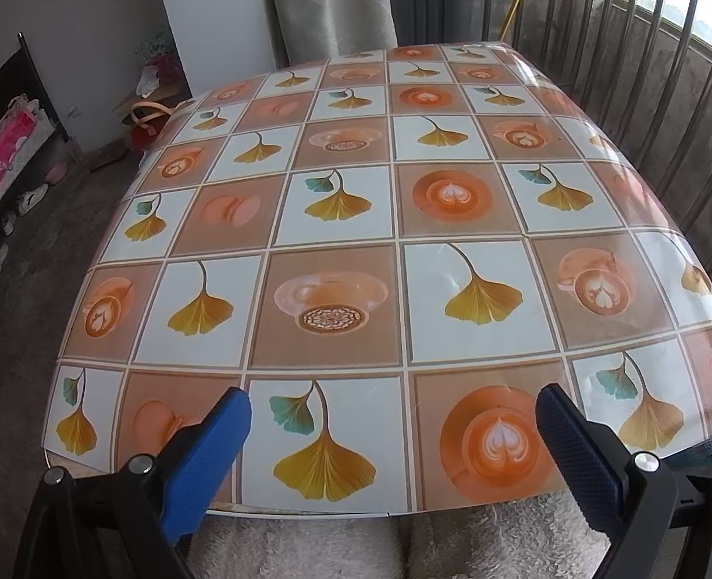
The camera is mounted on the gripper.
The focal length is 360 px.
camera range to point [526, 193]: 27.4 cm
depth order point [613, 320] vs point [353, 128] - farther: Point [353, 128]
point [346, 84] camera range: 44.2 cm
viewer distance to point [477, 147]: 32.1 cm
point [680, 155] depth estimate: 68.5 cm
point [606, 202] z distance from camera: 25.7 cm
